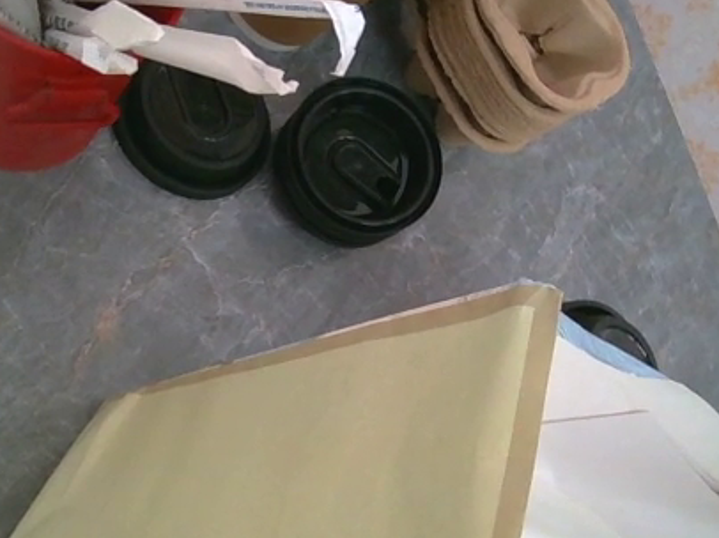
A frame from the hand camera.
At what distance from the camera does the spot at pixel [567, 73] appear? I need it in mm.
It's 453 mm away.
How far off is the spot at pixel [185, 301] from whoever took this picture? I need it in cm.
35.7 cm from the camera.
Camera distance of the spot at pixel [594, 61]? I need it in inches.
Its depth is about 17.6 in.
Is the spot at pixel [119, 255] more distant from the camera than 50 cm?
No
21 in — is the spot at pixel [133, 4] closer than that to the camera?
Yes
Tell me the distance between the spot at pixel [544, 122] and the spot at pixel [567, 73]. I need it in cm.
About 5.6 cm apart.
